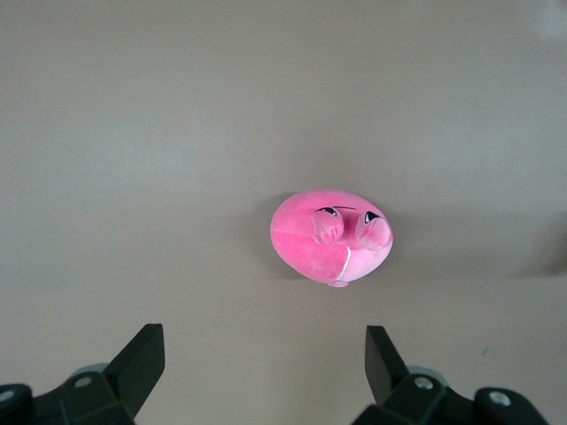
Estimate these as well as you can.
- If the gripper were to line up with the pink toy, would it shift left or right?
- Right
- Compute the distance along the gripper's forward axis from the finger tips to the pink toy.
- About 27.9 cm
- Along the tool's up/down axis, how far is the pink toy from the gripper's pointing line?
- 1.4 cm up
